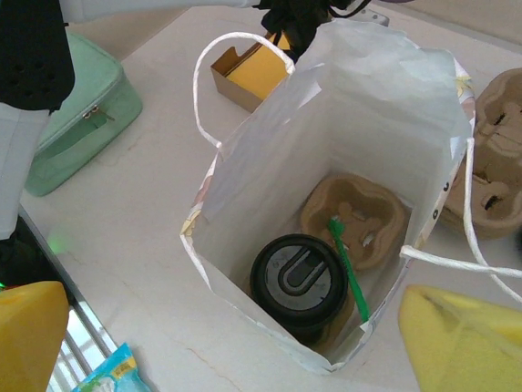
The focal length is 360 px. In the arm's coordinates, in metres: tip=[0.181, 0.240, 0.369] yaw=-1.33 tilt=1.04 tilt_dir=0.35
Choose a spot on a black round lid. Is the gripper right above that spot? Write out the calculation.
Black round lid: pixel (299, 283)
Spot straight below the gripper: (293, 373)
Gap right in the image ≈ 0.016 m
Gap up in the image ≈ 0.066 m
Image right, in the arm's axes = (cos(yaw), sin(yaw)) = (cos(-1.33), sin(-1.33)) = (0.238, -0.971)
Image up, in the arm's axes = (-sin(yaw), cos(yaw)) = (0.971, 0.238)
Move = gap right × image right + gap up × image up = 0.016 × (0.238, -0.971) + 0.066 × (0.971, 0.238) = (0.068, 0.000) m
Target = tip + move = (0.181, 0.240) + (0.068, 0.000) = (0.249, 0.240) m
Distance to move = √(0.068² + 0.000²) = 0.068 m
Lined up (within 0.02 m)? 0.068 ≥ 0.02, so no
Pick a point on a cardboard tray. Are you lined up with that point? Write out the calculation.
Cardboard tray: pixel (367, 219)
Spot straight below the gripper: (293, 373)
Gap right in the image ≈ 0.108 m
Gap up in the image ≈ 0.171 m
Image right, in the arm's axes = (cos(yaw), sin(yaw)) = (cos(-1.33), sin(-1.33)) = (0.238, -0.971)
Image up, in the arm's axes = (-sin(yaw), cos(yaw)) = (0.971, 0.238)
Move = gap right × image right + gap up × image up = 0.108 × (0.238, -0.971) + 0.171 × (0.971, 0.238) = (0.192, -0.064) m
Target = tip + move = (0.181, 0.240) + (0.192, -0.064) = (0.373, 0.176) m
Distance to move = √(0.192² + (-0.064)²) = 0.202 m
Lined up (within 0.02 m)? 0.202 ≥ 0.02, so no
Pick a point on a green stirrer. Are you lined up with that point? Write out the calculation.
Green stirrer: pixel (351, 273)
Spot straight below the gripper: (293, 373)
Gap right in the image ≈ 0.064 m
Gap up in the image ≈ 0.077 m
Image right, in the arm's axes = (cos(yaw), sin(yaw)) = (cos(-1.33), sin(-1.33)) = (0.238, -0.971)
Image up, in the arm's axes = (-sin(yaw), cos(yaw)) = (0.971, 0.238)
Move = gap right × image right + gap up × image up = 0.064 × (0.238, -0.971) + 0.077 × (0.971, 0.238) = (0.090, -0.044) m
Target = tip + move = (0.181, 0.240) + (0.090, -0.044) = (0.271, 0.196) m
Distance to move = √(0.090² + (-0.044)²) = 0.100 m
Lined up (within 0.02 m)? 0.100 ≥ 0.02, so no
